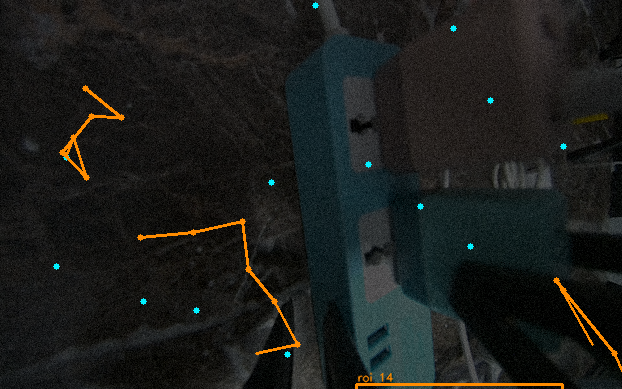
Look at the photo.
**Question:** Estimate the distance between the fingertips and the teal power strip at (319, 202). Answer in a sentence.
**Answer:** From the end effector fingertips to the teal power strip at (319, 202) it is 5 cm.

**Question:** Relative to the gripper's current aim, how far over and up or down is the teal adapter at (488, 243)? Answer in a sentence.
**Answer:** The sideways and vertical offset from the gripper's axis to the teal adapter at (488, 243) is 5 cm right and 5 cm up.

